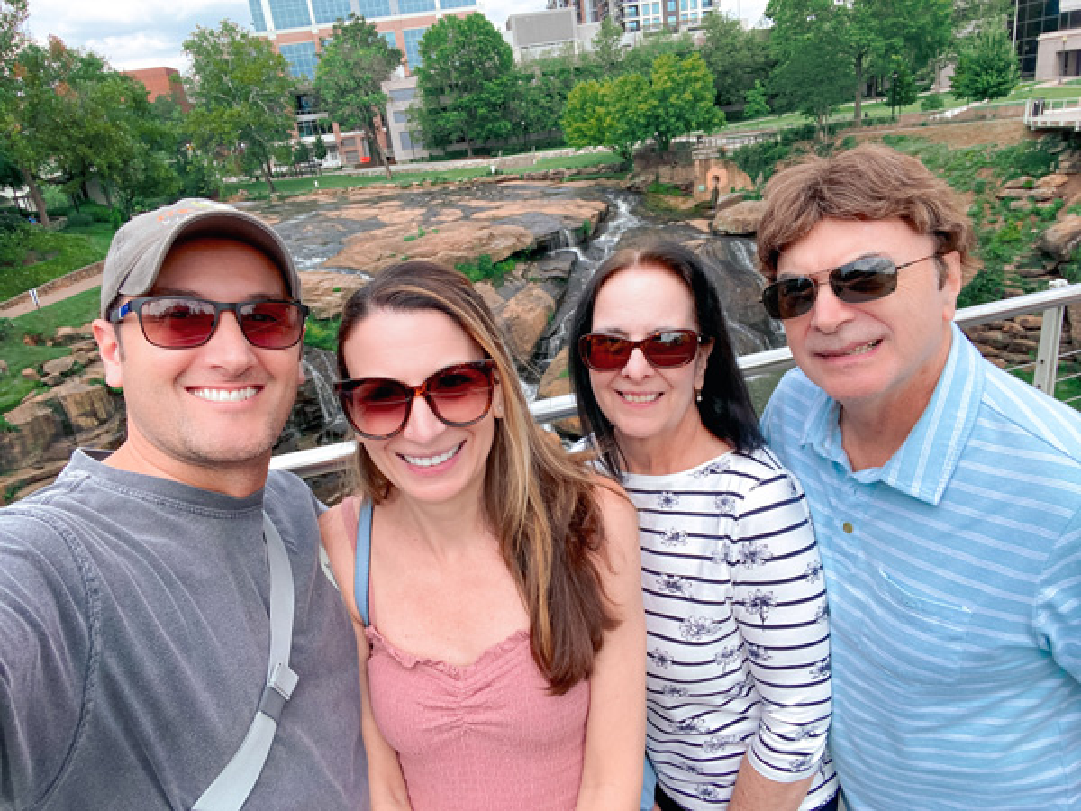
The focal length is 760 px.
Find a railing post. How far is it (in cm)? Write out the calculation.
Location: (1049, 346)
Opposite edges: (1044, 391), (1058, 280)
Size in the image = √((1058 − 1044)² + (391 − 280)²) = 112 px
Real size ≈ 32.0 cm
Depth = focal length × real size / size in the image = 760 × 32.0 / 112 = 217.1 cm
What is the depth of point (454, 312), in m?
1.458
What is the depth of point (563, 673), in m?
1.434
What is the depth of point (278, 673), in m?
1.373
